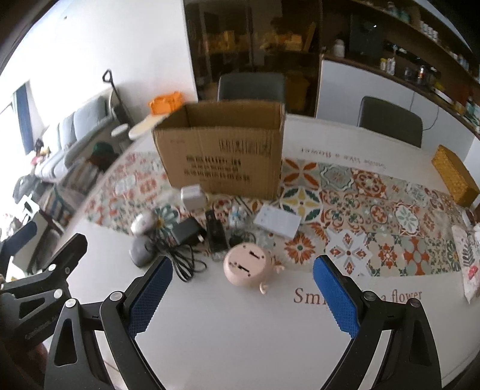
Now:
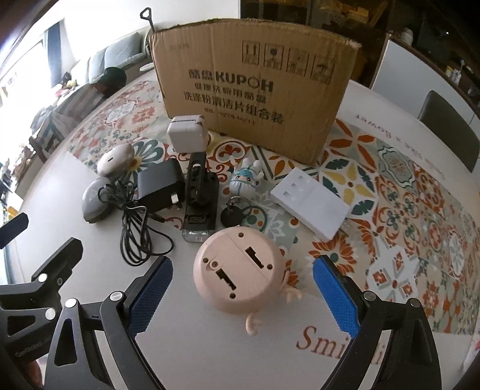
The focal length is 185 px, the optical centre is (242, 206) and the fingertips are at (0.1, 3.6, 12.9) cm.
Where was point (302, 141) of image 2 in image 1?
[264, 188]
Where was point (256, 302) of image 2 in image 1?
[261, 275]
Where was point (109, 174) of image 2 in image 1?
[145, 233]
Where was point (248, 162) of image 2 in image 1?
[236, 208]
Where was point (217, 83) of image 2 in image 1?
[206, 163]
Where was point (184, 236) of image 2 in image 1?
[213, 257]
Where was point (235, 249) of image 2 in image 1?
[243, 254]
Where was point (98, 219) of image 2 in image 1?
[146, 263]
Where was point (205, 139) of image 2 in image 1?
[205, 199]
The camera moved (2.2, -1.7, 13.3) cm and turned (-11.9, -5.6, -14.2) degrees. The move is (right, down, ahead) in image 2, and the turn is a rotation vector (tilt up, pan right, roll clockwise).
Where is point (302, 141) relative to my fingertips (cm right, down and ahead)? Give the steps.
In image 1: (264, 188)
Lens distortion: too large to triangulate
Estimated depth ≈ 18.2 cm
Right of the camera ≈ 6.3 cm
Down from the camera ≈ -6.9 cm
From the fingertips = (right, down, depth) - fingertips = (6.3, -6.9, 18.2) - (0.1, 3.6, 12.9) = (6.2, -10.5, 5.3) cm
If I closed now, would that point be between the fingertips? no
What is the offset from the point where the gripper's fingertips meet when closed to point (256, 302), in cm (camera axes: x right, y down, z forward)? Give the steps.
In image 1: (261, 275)
Lens distortion: large, but it mostly cancels out here
With the camera's turn undone = (261, 275) rotated by (11.9, 5.6, 14.2) degrees = (266, 239)
Shift in y = 239 - 302 = -63 px
Pixels from centre = 239 - 206 = 33 px
Depth = (focal length · move down - pixels from centre · move ahead) / shift = (185 · (-1.7) - 33 · 13.3) / (-63) = (-314.5 - 438.9) / (-63) = -753.4 / (-63) = 12.0 cm
Right of the camera ≈ 1.0 cm
Down from the camera ≈ 6.9 cm
From the fingertips = (right, down, depth) - fingertips = (1.0, 6.9, 12.0) - (0.1, 3.6, 12.9) = (0.9, 3.3, -0.9) cm
If I closed now, would that point be between the fingertips? no
